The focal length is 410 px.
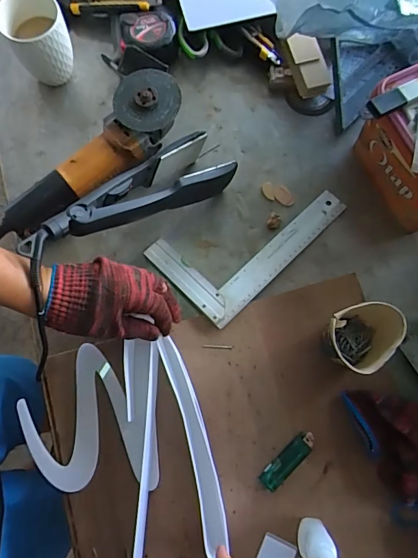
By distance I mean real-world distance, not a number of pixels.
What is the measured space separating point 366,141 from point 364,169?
0.05m

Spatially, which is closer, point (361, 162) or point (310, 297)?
point (310, 297)

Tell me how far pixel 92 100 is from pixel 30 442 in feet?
1.61

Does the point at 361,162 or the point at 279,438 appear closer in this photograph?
the point at 279,438

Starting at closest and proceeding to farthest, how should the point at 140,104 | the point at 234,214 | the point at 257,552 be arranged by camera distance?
the point at 257,552 < the point at 140,104 < the point at 234,214

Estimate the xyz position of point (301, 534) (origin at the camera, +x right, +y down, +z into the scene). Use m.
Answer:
(0.106, 0.292, 0.472)

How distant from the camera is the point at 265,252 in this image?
56.7 cm

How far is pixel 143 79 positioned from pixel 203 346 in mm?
354

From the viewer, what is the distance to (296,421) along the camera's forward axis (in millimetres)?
508

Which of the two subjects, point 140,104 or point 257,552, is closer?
point 257,552

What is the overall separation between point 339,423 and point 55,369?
0.36 m

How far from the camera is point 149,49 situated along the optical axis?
23.89 inches

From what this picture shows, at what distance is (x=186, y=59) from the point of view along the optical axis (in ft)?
2.16

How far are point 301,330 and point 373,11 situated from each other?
0.39 metres

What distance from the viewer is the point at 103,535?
478 millimetres

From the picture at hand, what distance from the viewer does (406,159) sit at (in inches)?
19.24

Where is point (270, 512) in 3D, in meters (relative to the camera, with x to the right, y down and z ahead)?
(0.072, 0.274, 0.485)

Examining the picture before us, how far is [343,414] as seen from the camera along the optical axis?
0.50 meters

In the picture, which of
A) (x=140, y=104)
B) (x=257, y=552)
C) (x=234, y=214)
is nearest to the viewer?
(x=257, y=552)

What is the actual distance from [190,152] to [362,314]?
0.31m

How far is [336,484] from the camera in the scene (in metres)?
0.49

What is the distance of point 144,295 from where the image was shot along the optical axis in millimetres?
442

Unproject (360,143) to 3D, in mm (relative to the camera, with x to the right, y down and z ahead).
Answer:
(215, -191, 586)
